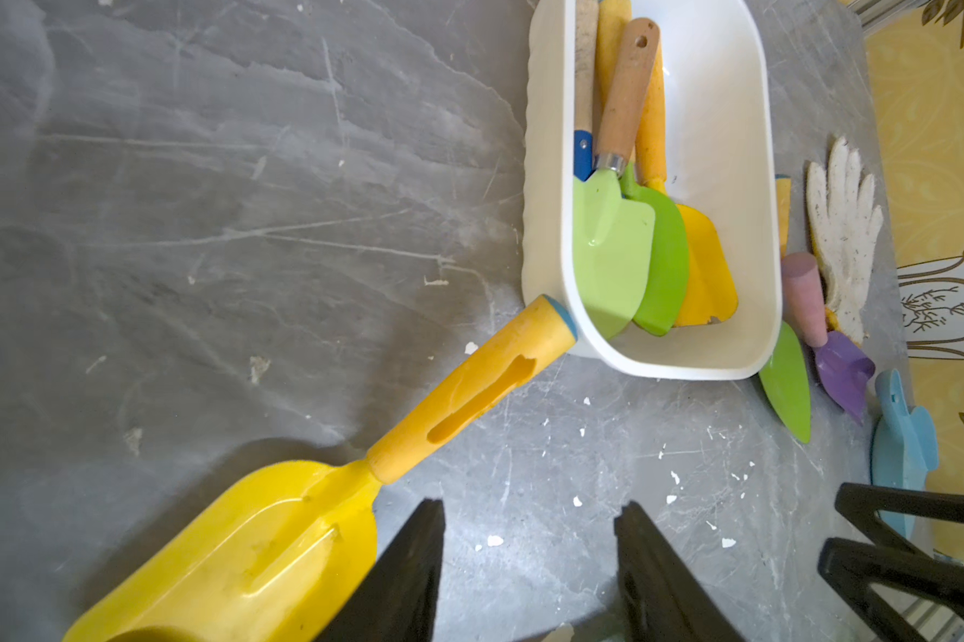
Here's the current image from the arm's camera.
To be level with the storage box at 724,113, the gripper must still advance 0.236 meters.
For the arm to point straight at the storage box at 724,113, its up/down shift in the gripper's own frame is 0.092 meters up.
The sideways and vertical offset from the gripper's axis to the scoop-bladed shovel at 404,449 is 0.049 meters to the left and 0.027 meters down.
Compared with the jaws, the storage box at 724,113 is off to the right.
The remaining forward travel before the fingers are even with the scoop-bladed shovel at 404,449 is 0.049 meters.
